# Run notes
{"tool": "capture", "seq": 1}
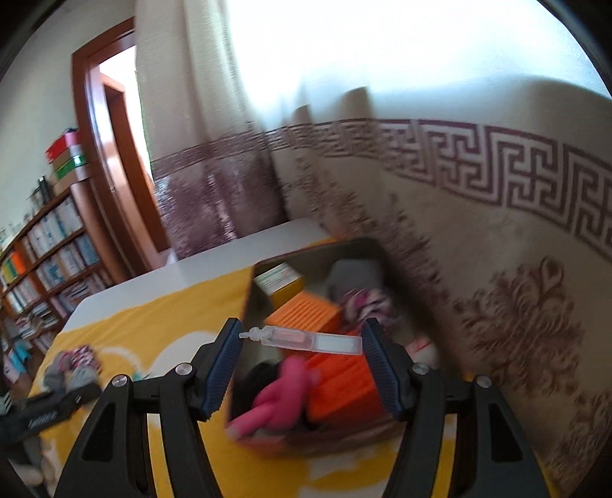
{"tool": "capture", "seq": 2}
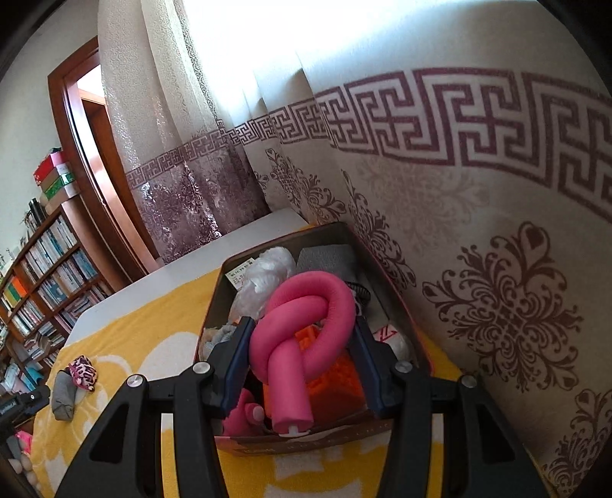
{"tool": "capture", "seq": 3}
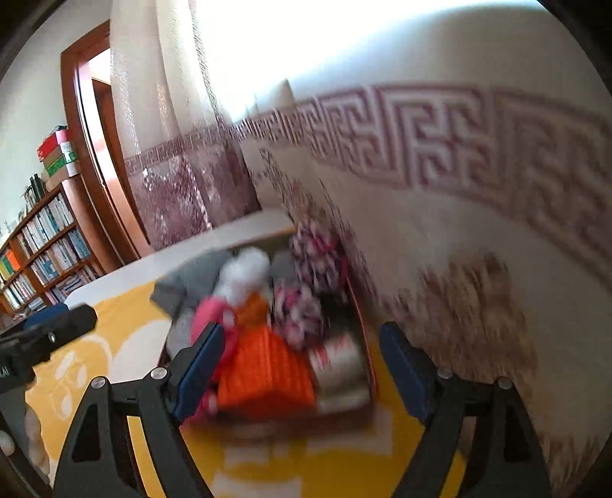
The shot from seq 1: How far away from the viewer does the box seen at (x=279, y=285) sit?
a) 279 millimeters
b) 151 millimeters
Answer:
a
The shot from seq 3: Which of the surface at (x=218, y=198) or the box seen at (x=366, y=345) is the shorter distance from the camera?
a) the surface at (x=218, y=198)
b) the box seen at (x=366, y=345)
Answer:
b
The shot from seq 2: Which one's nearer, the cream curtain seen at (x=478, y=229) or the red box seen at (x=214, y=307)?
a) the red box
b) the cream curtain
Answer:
b
